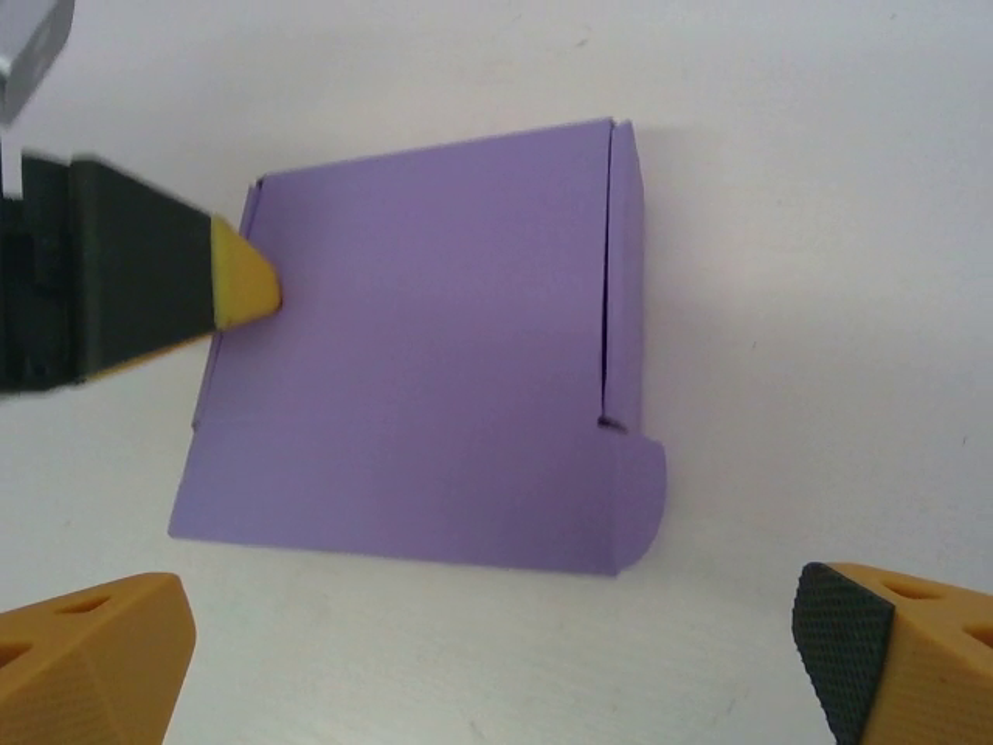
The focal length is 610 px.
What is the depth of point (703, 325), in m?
0.21
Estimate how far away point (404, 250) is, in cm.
19.8
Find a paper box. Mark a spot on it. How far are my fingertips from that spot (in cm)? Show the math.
Where the fingertips would meet: at (506, 601), depth ≈ 9.4 cm
Paper box: at (421, 357), depth ≈ 18.5 cm
Ahead = object depth - fingertip depth = 18.5 - 9.4 = 9.1 cm
Right of the fingertips ≈ -2.5 cm
Down from the fingertips ≈ -4.0 cm
Straight-line distance = √(ahead² + right² + down²) = √(9.1² + (-2.5)² + (-4.0)²) = 10.2 cm
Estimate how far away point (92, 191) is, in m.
0.15
